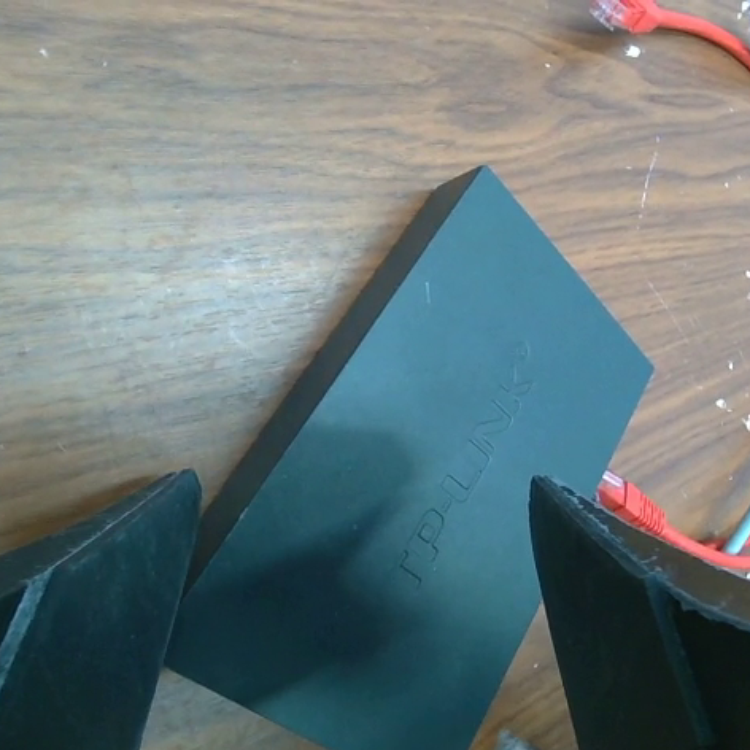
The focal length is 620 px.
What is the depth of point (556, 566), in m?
0.13
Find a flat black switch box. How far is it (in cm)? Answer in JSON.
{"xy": [426, 493], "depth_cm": 17.3}
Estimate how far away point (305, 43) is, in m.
0.18
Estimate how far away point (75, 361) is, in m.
0.15
